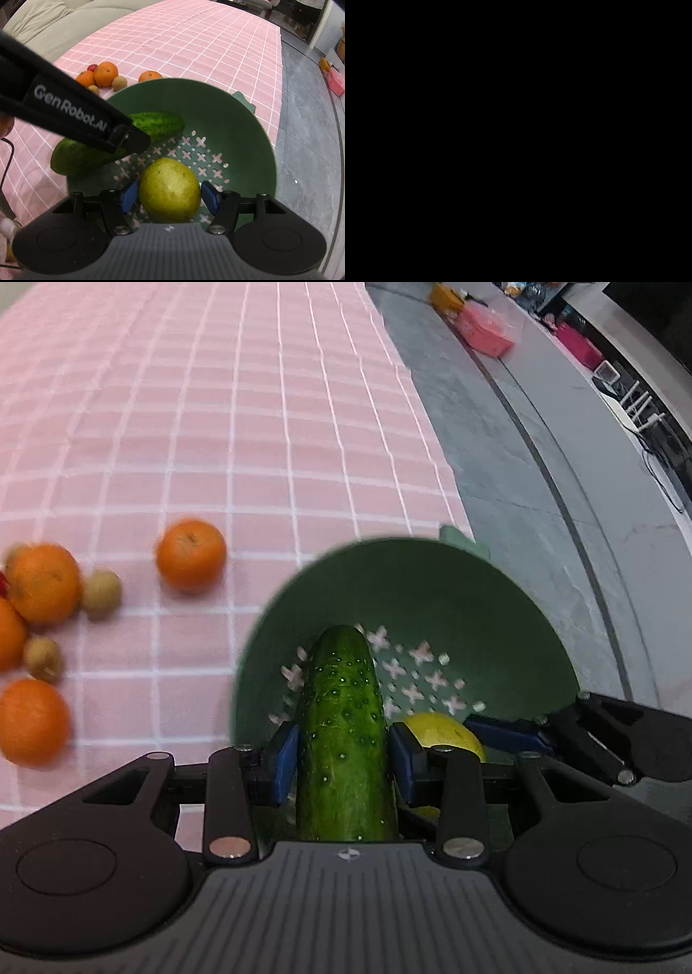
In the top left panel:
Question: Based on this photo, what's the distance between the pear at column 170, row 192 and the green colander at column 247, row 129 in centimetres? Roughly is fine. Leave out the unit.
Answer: 11

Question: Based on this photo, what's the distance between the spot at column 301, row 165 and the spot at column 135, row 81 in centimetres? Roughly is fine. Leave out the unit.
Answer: 87

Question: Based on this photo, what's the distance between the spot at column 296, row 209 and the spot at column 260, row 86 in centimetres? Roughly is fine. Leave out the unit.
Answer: 65

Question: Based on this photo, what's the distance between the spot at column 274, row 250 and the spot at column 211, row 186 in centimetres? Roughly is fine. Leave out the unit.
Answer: 8

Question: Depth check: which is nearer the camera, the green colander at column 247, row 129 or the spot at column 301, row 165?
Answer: green colander at column 247, row 129

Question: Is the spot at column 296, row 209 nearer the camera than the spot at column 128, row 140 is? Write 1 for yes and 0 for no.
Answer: 0

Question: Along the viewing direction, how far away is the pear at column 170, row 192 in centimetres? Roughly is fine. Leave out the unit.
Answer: 12

